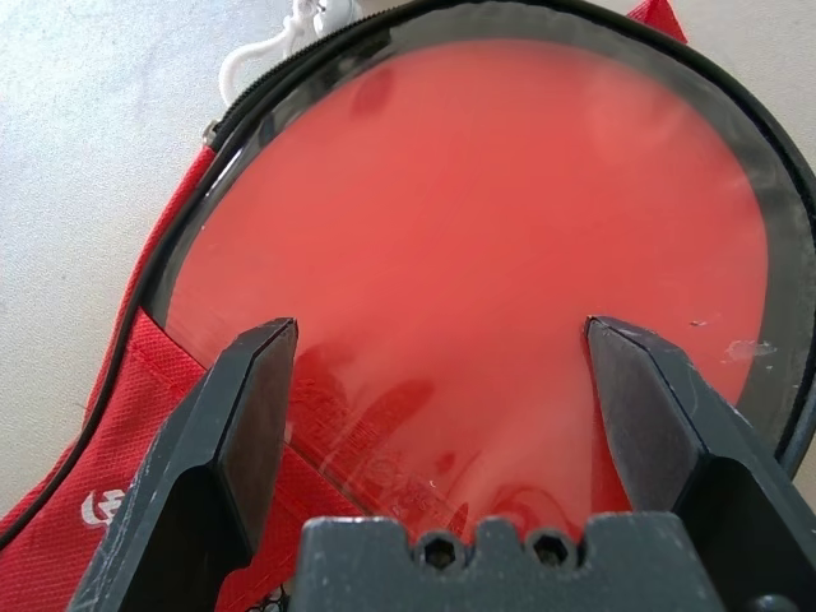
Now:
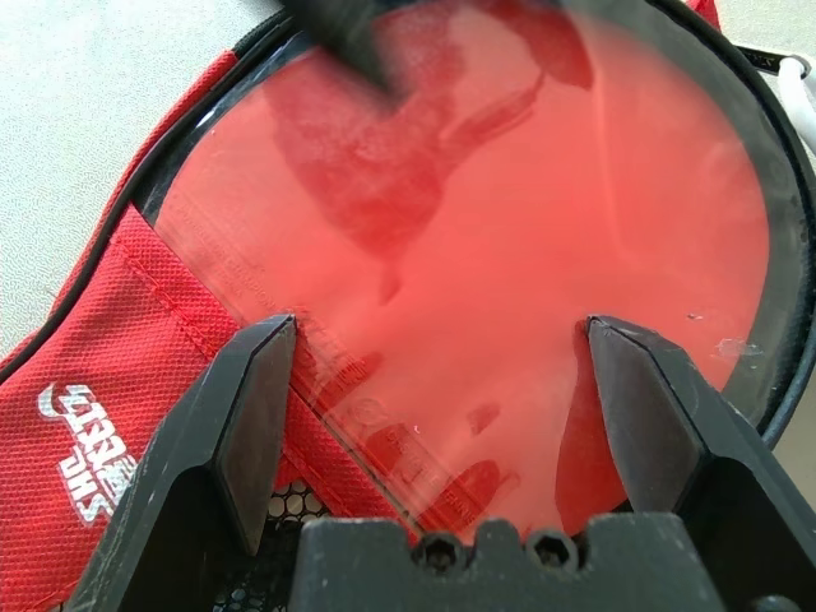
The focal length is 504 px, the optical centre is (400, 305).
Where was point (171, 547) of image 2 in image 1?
on the gripper
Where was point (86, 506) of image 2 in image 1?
hidden
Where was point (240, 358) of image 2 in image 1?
on the gripper
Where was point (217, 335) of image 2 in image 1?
hidden
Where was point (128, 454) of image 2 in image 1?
hidden
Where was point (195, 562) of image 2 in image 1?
on the gripper
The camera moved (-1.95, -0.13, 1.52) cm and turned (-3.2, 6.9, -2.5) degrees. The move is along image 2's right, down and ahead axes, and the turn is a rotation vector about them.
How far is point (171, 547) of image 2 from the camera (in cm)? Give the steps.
Match in image 1: it moves with the camera, so can't triangulate
Depth ≈ 6.8 cm
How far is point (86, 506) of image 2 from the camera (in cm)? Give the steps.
Match in image 1: hidden, so can't triangulate
Depth ≈ 10.4 cm
